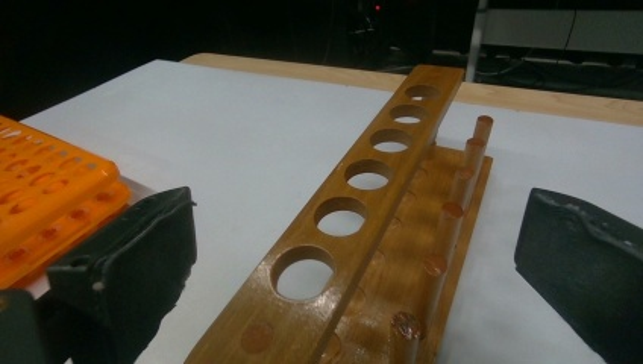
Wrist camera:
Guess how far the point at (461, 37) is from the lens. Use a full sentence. From where the picture was taken, the point at (461, 37) is about 1917 mm away.
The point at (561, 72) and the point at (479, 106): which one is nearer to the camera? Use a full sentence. The nearer to the camera, of the point at (561, 72) and the point at (479, 106), is the point at (479, 106).
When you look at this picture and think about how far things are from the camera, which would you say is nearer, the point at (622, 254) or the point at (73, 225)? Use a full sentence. Checking the point at (622, 254) against the point at (73, 225), the one with less depth is the point at (622, 254).
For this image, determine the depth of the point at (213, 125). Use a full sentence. The z-distance from the camera to the point at (213, 125) is 390 mm.
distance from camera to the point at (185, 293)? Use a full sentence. The camera sees the point at (185, 293) at a depth of 216 mm.
